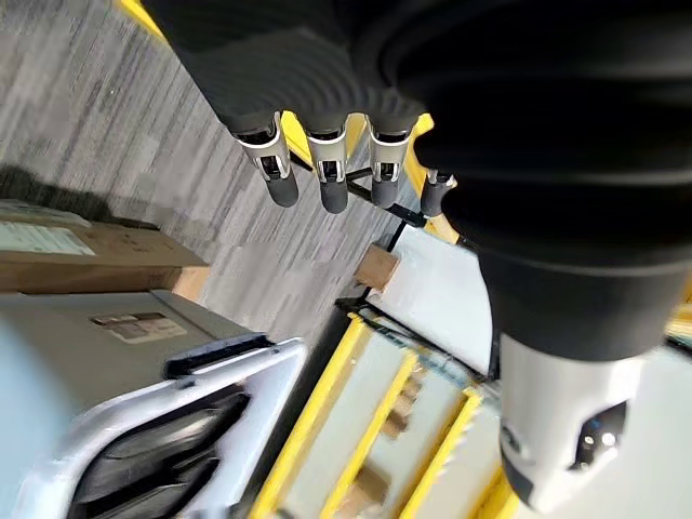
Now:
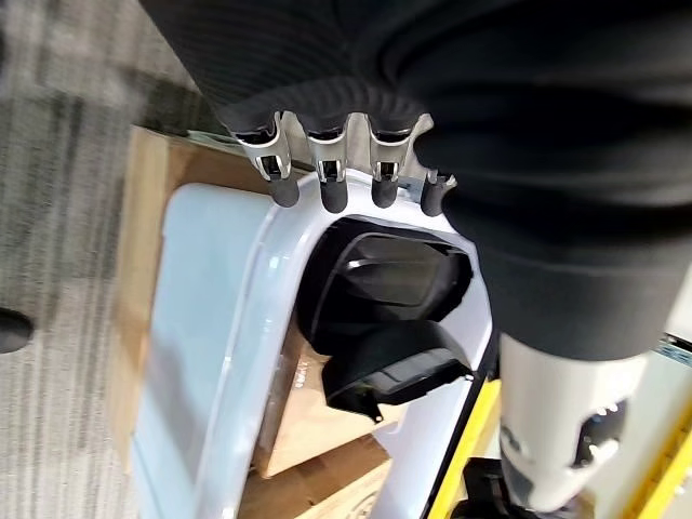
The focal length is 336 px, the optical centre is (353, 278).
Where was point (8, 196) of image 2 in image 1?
out of view
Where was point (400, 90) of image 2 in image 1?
on the gripper
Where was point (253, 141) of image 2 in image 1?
on the gripper
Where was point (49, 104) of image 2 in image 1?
out of view
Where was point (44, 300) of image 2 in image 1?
out of view
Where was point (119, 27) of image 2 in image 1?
out of view
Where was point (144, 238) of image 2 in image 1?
out of view
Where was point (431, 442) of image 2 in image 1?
[225, 485]
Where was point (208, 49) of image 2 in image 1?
on the gripper
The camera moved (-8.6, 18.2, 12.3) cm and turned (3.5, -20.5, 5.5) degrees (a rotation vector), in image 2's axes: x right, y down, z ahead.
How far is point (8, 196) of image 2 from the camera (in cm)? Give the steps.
Same point in image 1: out of view, so can't triangulate
Depth: about 41.9 cm
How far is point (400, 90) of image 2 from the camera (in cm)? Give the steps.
Same point in image 1: it moves with the camera, so can't triangulate
Depth: about 6.3 cm
